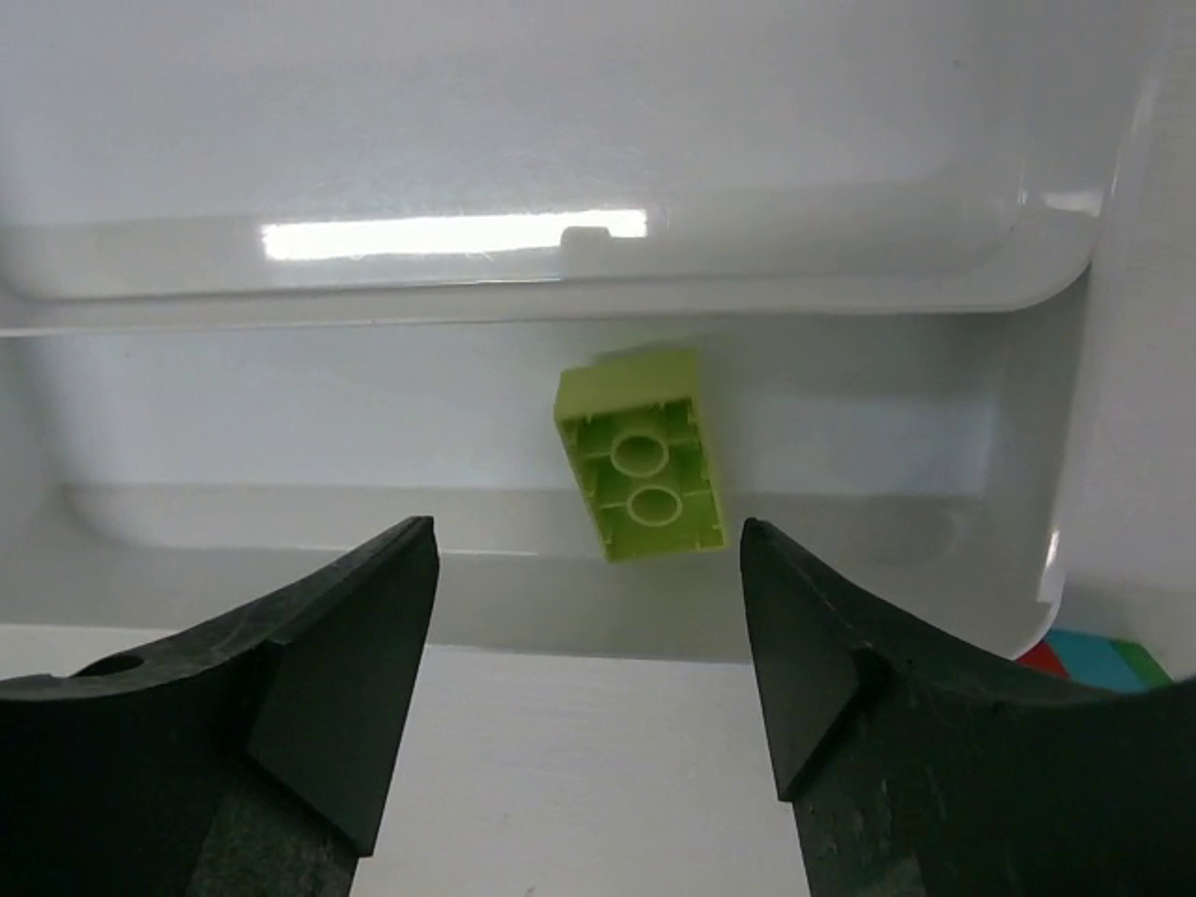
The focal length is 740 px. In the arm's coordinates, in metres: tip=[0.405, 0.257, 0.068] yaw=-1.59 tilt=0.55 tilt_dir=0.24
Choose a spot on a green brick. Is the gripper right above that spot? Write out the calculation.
Green brick: pixel (628, 412)
Spot straight below the gripper: (605, 493)
Gap right in the picture ≈ 0.005 m
Gap up in the picture ≈ 0.019 m
Picture right, in the arm's axes = (cos(yaw), sin(yaw)) = (cos(-1.59), sin(-1.59)) = (-0.019, -1.000)
Picture up, in the arm's axes = (-sin(yaw), cos(yaw)) = (1.000, -0.019)
Move = gap right · picture right + gap up · picture up = 0.005 · (-0.019, -1.000) + 0.019 · (1.000, -0.019) = (0.019, -0.005) m
Target = tip + move = (0.405, 0.257) + (0.019, -0.005) = (0.424, 0.252) m
Distance to move = √(0.019² + (-0.005)²) = 0.01965 m
Lined up (within 0.02 m)? 0.01965 < 0.02, so yes
